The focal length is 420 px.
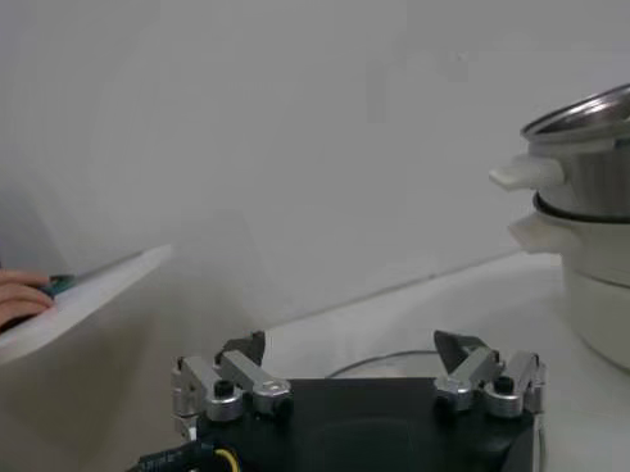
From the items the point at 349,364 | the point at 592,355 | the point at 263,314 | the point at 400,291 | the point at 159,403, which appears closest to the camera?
the point at 592,355

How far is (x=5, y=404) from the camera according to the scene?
88.2 centimetres

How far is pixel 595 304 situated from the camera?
35.3 centimetres

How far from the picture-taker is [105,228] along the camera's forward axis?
2.518 feet

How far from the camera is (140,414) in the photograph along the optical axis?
2.769 feet

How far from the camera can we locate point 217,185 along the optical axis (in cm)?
72.4

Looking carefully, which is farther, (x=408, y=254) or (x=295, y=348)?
(x=408, y=254)

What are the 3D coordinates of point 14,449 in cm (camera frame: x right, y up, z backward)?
(-63.6, -45.2, -90.1)

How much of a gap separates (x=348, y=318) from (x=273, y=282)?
0.514ft

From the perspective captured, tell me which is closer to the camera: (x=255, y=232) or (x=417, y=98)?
(x=417, y=98)

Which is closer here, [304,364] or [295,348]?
[304,364]

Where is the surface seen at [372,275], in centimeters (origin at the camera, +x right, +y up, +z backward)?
(10.0, -6.8, -72.6)

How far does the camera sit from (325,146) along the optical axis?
688 mm

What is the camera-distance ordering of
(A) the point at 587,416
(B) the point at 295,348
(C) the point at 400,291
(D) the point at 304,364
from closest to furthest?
(A) the point at 587,416 → (D) the point at 304,364 → (B) the point at 295,348 → (C) the point at 400,291

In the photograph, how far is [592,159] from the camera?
299 millimetres

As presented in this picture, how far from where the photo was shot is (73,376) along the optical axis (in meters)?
0.845

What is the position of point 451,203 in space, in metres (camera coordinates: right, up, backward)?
(0.223, 0.053, -0.683)

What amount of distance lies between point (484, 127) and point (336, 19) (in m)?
0.282

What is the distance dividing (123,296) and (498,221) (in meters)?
0.681

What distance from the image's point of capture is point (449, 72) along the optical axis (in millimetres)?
640

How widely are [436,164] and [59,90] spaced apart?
64.3 centimetres

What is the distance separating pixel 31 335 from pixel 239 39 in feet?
1.665

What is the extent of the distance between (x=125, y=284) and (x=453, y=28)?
58.5 centimetres
